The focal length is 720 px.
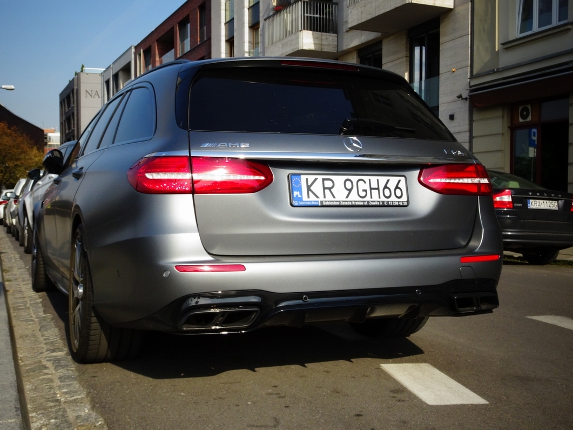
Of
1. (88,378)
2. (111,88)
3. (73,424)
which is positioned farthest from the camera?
(111,88)

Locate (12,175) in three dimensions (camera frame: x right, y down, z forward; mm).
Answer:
(-28017, -4063, 73366)

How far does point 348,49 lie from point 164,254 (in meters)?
23.2

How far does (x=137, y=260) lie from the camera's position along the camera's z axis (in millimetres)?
3486

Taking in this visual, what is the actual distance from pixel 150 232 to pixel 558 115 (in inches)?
620

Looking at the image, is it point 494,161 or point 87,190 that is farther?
point 494,161

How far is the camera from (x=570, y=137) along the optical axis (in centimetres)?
1674

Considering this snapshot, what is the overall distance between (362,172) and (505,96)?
1561 cm

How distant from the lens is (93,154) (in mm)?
4875

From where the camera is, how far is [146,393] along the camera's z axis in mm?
3778

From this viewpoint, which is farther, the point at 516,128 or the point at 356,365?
the point at 516,128

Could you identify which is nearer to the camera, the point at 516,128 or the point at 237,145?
the point at 237,145

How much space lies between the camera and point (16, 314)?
6.12 meters

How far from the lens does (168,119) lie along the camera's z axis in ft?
12.2

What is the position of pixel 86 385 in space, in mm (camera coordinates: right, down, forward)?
(-1087, 930, 3903)

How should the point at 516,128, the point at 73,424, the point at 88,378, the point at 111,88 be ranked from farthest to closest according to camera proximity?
the point at 111,88, the point at 516,128, the point at 88,378, the point at 73,424

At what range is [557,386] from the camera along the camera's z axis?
3.95 m

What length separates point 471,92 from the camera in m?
19.5

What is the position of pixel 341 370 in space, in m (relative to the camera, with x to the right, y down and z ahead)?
(0.32, 0.91, 4.20)

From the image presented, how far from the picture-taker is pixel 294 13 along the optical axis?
26.1 metres

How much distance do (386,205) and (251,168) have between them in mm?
741

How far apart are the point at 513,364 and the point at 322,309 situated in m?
1.60

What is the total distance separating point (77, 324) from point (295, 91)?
198 centimetres
